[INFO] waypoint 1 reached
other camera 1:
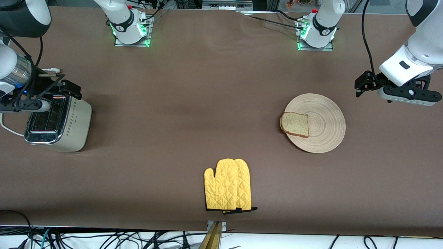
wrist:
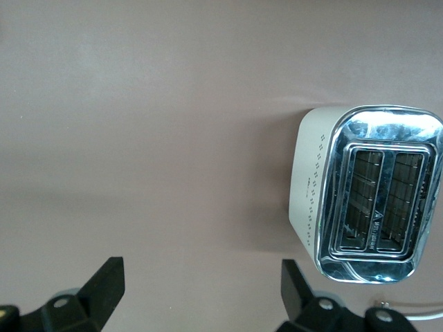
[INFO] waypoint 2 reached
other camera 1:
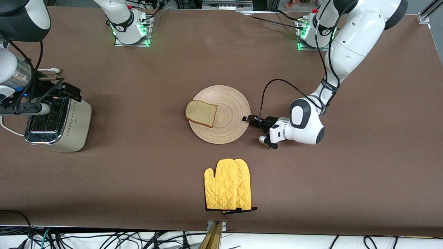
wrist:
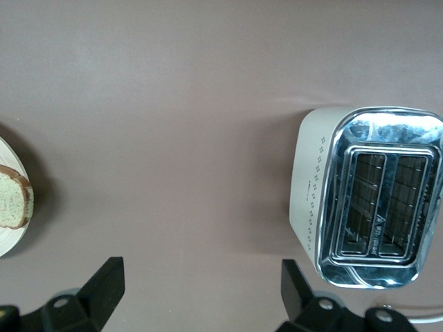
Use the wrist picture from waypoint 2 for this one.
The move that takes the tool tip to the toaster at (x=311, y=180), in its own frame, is 14.1 centimetres right, 1.4 centimetres up and 22.5 centimetres forward.
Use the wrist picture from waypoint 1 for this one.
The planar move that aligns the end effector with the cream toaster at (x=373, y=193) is 21.1 centimetres right and 0.4 centimetres up.
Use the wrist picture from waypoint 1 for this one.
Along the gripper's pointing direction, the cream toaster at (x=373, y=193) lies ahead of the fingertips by 18.6 centimetres.
